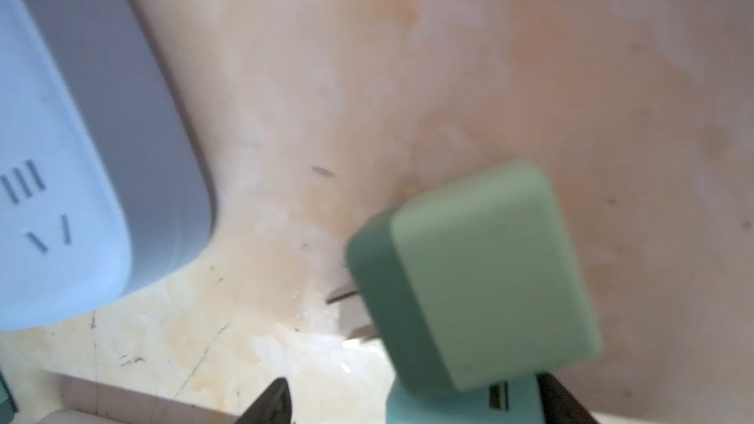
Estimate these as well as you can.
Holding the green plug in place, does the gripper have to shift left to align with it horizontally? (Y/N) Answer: N
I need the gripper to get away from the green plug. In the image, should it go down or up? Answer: Down
